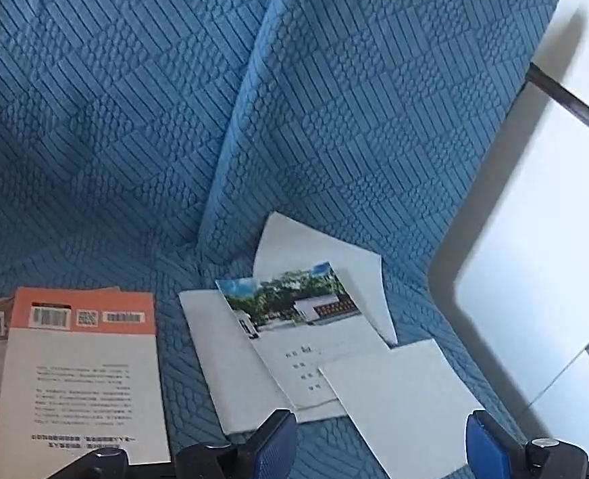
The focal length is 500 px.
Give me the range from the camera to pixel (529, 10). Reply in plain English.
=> 0.564 metres.
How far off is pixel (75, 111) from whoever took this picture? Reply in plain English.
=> About 0.538 metres.
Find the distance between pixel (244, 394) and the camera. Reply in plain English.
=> Its depth is about 0.491 metres.
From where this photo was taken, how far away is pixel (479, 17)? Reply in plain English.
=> 0.561 metres.
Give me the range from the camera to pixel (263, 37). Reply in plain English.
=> Depth: 0.515 metres.
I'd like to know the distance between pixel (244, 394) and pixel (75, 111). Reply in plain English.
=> That's roughly 0.368 metres.
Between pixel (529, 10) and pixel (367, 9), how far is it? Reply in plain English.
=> roughly 0.225 metres
